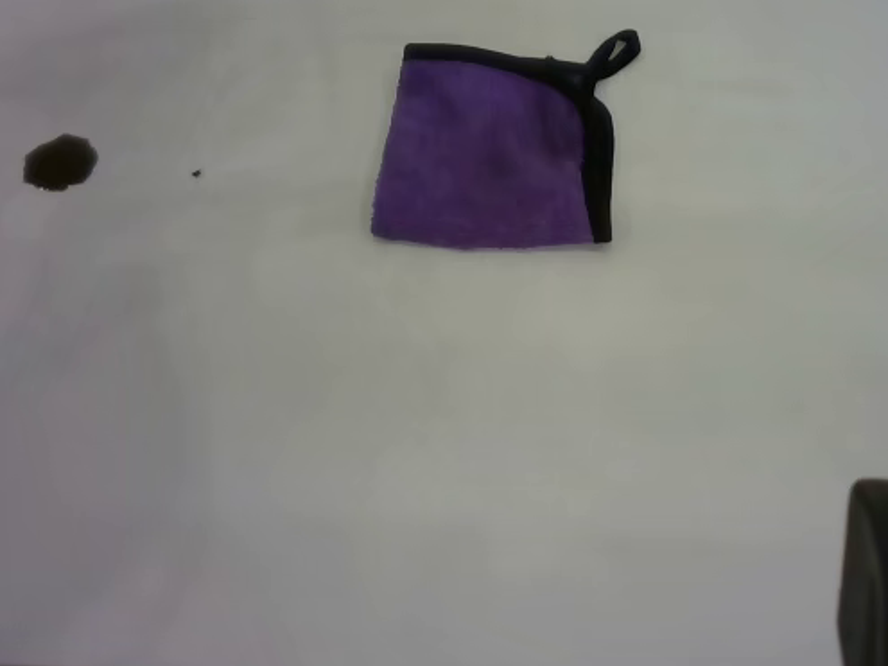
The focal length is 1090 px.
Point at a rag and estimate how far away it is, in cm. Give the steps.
Position in the image: (490, 149)
Opposite edges: (386, 140), (614, 140)
Apparent size = 614 − 386 = 228 px
Physical size ≈ 11.7 cm
Depth = focal length × physical size ÷ apparent size = 1090 × 11.7 ÷ 228 = 55.9 cm
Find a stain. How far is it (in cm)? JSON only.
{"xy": [61, 162], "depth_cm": 56.1}
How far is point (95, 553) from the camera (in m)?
0.46
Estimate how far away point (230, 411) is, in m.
0.49
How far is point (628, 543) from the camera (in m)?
0.47
